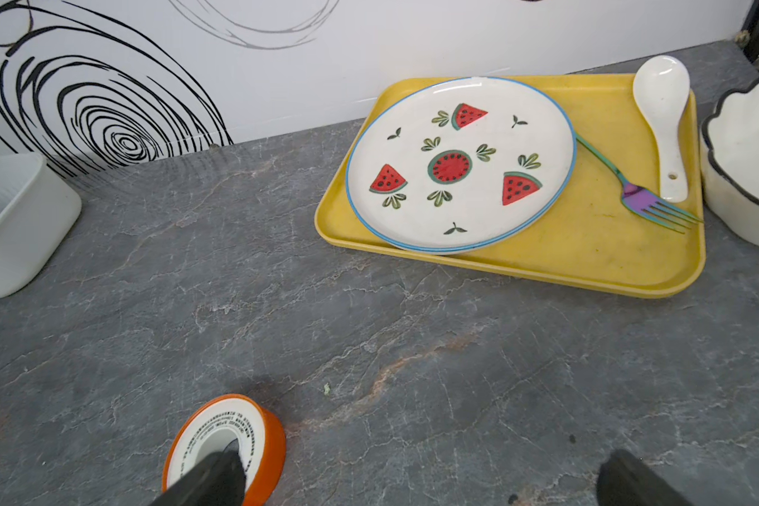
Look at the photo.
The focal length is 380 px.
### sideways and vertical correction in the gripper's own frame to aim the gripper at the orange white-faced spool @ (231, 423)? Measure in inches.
left 5.0, down 4.6

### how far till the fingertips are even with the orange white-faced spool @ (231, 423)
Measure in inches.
4.4

